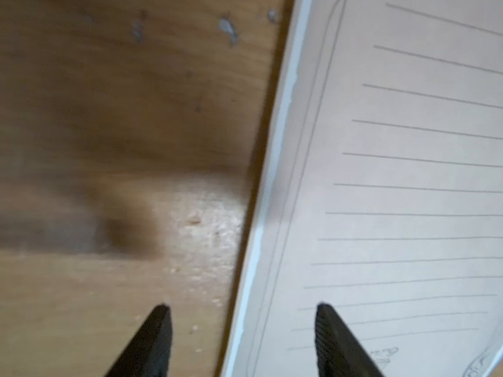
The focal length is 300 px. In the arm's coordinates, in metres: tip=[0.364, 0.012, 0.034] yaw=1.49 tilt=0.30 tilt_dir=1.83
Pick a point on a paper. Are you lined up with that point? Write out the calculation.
Paper: at (465, 94)
Going straight down, the gripper lands at: (221, 269)
Gap right in the picture ~ 0.095 m
Gap up in the picture ~ 0.059 m
Picture right, in the arm's axes = (cos(yaw), sin(yaw)) = (cos(1.49), sin(1.49)) = (0.081, 0.997)
Picture up, in the arm's axes = (-sin(yaw), cos(yaw)) = (-0.997, 0.081)
Move = gap right * picture right + gap up * picture up = 0.095 * (0.081, 0.997) + 0.059 * (-0.997, 0.081) = (-0.051, 0.099) m
Target = tip + move = (0.364, 0.012) + (-0.051, 0.099) = (0.313, 0.111) m
Length of the move = sqrt((-0.051)**2 + 0.099**2) = 0.111 m
Lined up (within 0.02 m)? 0.111 >= 0.02, so no
